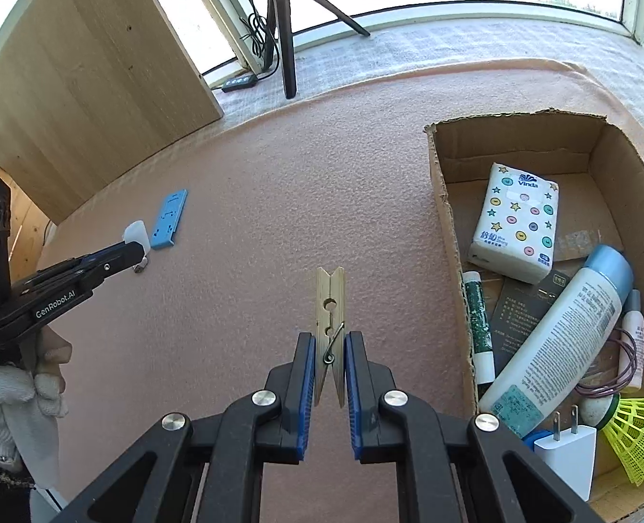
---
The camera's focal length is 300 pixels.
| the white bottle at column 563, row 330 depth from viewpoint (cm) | 12.3 |
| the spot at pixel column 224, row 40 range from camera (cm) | 39.9 |
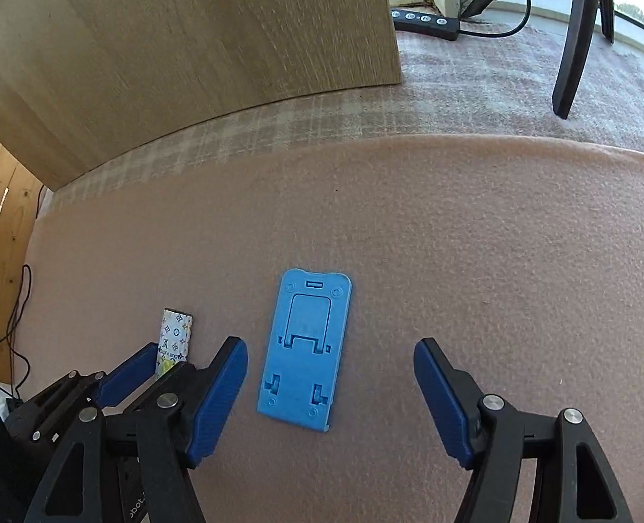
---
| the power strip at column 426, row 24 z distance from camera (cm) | 17.2 |
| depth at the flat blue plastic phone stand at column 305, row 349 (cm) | 13.7 |
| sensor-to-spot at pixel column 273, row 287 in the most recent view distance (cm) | 15.8 |
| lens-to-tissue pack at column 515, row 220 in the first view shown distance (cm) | 15.4 |
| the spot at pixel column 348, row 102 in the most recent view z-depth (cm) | 18.0 |
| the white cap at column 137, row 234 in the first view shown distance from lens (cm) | 22.8 |
